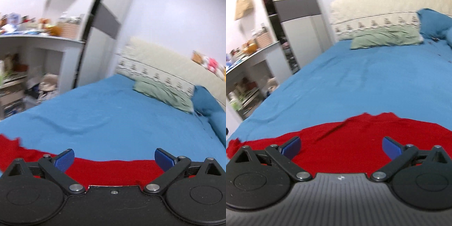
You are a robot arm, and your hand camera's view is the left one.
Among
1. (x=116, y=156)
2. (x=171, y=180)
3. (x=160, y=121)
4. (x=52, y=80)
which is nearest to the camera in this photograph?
(x=171, y=180)

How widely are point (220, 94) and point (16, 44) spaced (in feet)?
7.551

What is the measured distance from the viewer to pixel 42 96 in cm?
86.1

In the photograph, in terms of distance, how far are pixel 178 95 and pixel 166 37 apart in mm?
847

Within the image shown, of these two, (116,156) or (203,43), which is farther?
(203,43)

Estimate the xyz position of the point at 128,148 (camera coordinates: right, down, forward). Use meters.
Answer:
(0.053, 0.119, 0.426)

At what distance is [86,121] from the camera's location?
0.483 meters

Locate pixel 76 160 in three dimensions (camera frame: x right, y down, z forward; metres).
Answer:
(-0.097, 0.122, 0.312)

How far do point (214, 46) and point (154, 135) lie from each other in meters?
1.698

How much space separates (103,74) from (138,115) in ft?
3.640

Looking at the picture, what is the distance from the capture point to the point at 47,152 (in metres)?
0.296

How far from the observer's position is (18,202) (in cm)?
3.7

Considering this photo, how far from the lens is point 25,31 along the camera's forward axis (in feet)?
1.962

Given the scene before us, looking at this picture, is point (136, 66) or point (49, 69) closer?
point (49, 69)

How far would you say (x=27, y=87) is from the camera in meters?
0.855

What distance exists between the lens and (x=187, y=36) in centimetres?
128.8

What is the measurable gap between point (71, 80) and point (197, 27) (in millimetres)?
1741

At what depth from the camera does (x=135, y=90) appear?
3.829 ft

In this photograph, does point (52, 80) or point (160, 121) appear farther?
point (52, 80)

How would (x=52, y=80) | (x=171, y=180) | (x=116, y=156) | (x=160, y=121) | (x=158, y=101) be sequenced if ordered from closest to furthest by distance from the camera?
(x=171, y=180)
(x=116, y=156)
(x=160, y=121)
(x=52, y=80)
(x=158, y=101)

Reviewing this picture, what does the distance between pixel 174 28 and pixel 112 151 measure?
1754mm

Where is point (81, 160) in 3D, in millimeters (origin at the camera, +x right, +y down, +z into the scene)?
(-84, 124, 317)

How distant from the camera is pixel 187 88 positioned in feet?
4.536
